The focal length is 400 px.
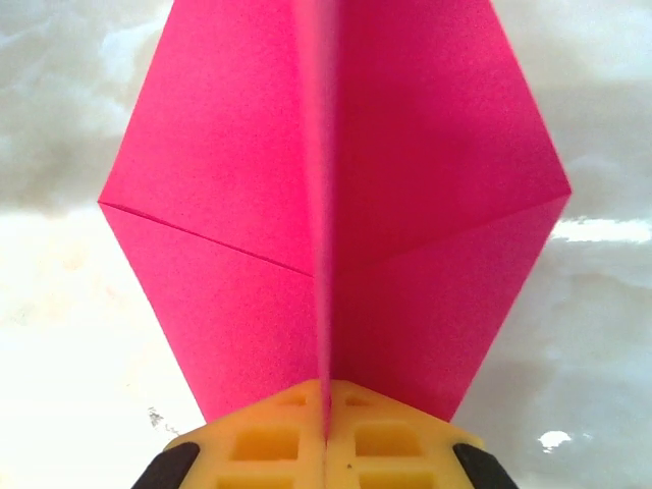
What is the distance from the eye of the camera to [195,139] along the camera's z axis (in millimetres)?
101

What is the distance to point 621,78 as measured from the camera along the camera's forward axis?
0.276ft

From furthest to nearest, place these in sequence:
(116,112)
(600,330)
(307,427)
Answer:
1. (116,112)
2. (600,330)
3. (307,427)

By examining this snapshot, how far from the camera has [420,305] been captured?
9.8cm

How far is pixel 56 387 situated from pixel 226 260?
0.077 meters

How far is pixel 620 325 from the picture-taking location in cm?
8.8

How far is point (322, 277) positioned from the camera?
0.099m

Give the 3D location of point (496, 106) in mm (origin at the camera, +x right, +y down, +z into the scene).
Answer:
(39, -33, 92)

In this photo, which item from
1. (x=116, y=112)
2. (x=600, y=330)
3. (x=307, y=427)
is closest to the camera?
(x=307, y=427)

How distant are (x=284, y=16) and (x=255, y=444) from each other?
0.308 feet

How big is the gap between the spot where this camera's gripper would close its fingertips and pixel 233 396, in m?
0.028

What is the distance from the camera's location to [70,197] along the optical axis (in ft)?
0.386

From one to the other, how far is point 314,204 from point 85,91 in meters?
0.076

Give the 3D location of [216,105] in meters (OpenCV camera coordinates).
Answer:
(-0.027, -0.036, 0.099)

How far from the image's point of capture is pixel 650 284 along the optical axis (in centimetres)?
8.6

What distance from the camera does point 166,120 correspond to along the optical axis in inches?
4.00

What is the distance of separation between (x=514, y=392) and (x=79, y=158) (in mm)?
133

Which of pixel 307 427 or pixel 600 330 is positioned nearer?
pixel 307 427

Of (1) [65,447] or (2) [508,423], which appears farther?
(1) [65,447]

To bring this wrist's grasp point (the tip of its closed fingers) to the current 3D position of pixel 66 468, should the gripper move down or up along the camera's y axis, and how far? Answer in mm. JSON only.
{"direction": "down", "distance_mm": 35}

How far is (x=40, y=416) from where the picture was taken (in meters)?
0.128

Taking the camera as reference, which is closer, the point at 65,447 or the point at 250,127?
the point at 250,127

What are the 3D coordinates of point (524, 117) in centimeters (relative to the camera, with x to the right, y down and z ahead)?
(4.5, -3.0, 9.0)

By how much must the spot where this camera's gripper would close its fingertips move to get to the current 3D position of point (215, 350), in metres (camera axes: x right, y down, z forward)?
(-0.030, -0.008, 0.012)

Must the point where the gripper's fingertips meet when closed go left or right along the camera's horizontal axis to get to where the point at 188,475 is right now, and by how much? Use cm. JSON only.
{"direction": "left", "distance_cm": 2.0}

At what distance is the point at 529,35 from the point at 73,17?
4.72 inches
